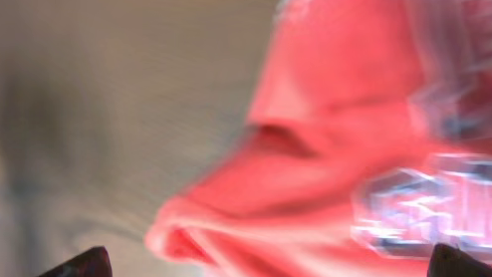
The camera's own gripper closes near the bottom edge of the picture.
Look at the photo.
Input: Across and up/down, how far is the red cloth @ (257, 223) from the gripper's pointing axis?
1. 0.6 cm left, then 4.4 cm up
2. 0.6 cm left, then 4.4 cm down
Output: 2
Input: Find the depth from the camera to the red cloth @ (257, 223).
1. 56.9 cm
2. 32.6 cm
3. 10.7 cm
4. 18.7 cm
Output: 4
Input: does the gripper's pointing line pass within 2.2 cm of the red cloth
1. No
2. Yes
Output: 1
